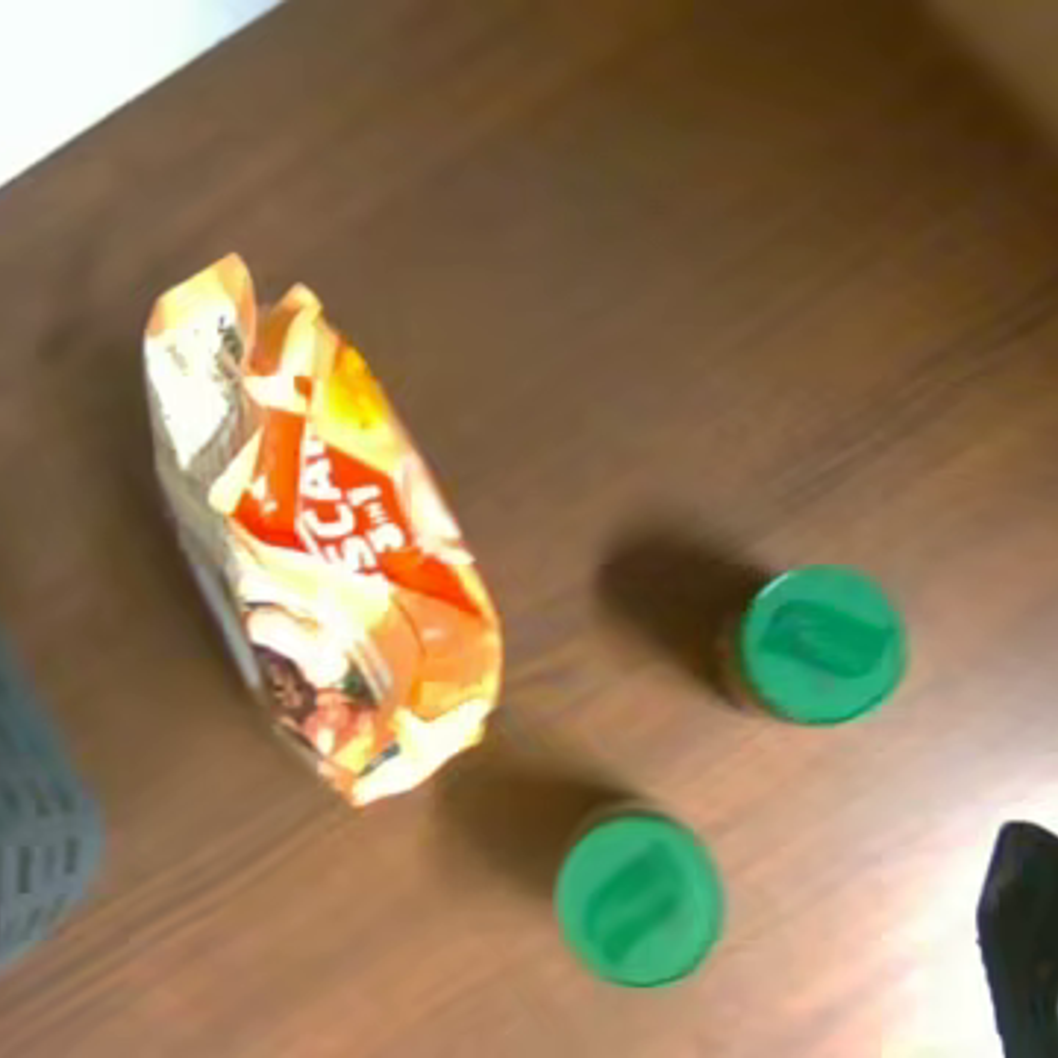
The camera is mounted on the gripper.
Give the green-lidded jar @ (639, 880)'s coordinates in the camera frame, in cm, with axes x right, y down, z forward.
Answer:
(5.6, 14.0, 37.5)
